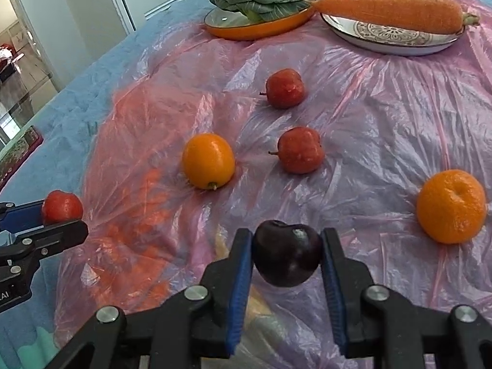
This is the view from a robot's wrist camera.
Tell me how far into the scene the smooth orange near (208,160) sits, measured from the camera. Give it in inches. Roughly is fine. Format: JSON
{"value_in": 8}
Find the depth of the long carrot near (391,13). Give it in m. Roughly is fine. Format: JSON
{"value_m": 0.31}
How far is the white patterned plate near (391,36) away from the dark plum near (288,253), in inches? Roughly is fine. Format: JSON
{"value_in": 12}
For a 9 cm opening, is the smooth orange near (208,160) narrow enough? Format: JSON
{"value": true}
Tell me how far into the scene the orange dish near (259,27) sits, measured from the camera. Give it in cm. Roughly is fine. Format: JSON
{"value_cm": 36}
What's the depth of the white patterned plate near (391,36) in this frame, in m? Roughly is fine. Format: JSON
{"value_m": 0.31}
